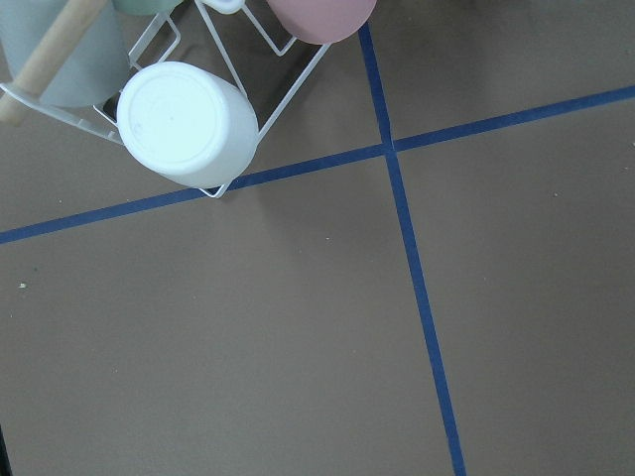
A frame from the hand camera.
camera depth of the cup rack seen at (x=295, y=90) ... 0.39m
camera depth of the point at (x=593, y=33) ... 0.37m
camera depth of the point at (x=559, y=98) ... 0.38m
camera depth of the point at (x=403, y=374) ... 0.39m
camera depth of the point at (x=178, y=402) ... 0.40m
